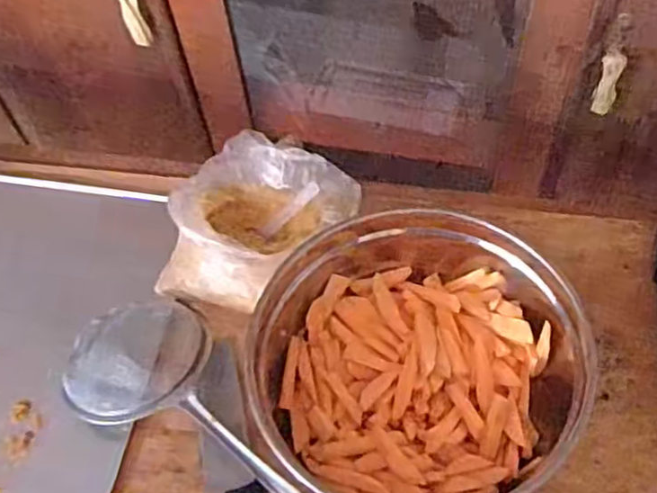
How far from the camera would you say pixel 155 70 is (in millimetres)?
1125

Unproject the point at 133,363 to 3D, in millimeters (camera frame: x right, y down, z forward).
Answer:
(-199, 128, 747)

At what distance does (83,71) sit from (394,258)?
0.78 m

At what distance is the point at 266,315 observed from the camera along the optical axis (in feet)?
2.12

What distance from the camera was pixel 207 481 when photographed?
68.9 cm

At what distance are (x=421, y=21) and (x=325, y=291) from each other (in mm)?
467

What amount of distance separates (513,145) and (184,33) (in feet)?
1.79

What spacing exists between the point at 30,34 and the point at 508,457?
3.447 feet

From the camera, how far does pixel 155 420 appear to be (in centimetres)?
75.3

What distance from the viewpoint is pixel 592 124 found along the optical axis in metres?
1.00

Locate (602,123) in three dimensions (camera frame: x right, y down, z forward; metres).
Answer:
(0.432, -0.191, 0.994)

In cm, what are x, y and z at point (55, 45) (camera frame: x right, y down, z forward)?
(-43.9, -32.9, 123.8)

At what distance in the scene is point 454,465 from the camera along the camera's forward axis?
59.5 centimetres

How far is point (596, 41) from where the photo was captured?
889mm

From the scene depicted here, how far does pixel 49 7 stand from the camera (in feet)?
3.91

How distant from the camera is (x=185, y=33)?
1.08 meters
